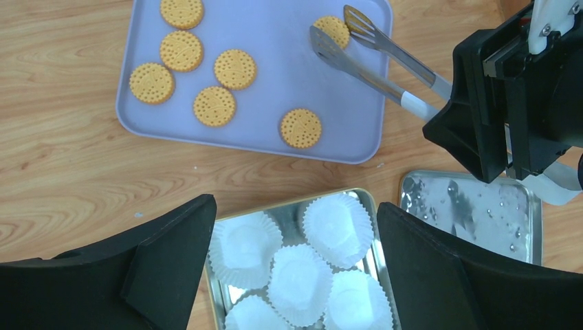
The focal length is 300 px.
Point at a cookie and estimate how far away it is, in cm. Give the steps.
Pixel: (150, 78)
Edge pixels: (129, 83), (174, 83)
Size in pixels = 174 - 129 = 45 px
Physical size ≈ 5.0 cm
Distance from the camera = focal length * physical size / size in pixels = 300 * 5.0 / 45 = 33.3 cm
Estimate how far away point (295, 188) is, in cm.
35.6
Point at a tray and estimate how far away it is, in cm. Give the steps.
Pixel: (500, 205)
Edge pixels: (402, 182), (542, 228)
Size in pixels = sqrt((542 - 402)^2 + (228 - 182)^2) = 147 px
Physical size ≈ 19.4 cm
Distance from the camera = focal length * physical size / size in pixels = 300 * 19.4 / 147 = 39.6 cm
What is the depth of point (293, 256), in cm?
32.6
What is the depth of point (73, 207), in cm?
33.0
